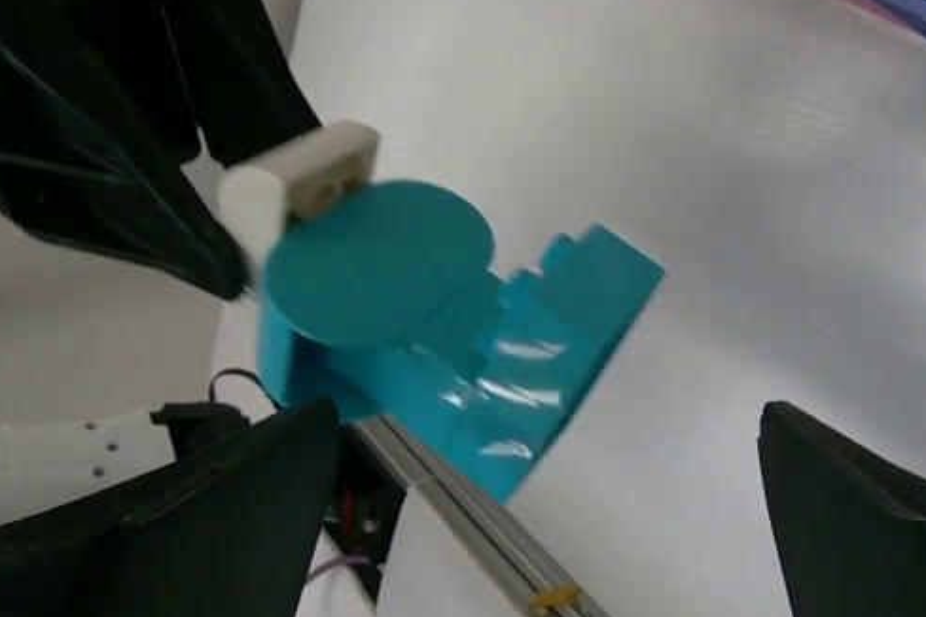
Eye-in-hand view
**Question:** I want to know the distance between the gripper fingertips and the cyan oval plate located at (358, 275). (Unit: centimetres) Reply in plain English.
**Answer:** The fingertips are 5.5 centimetres from the cyan oval plate located at (358, 275).

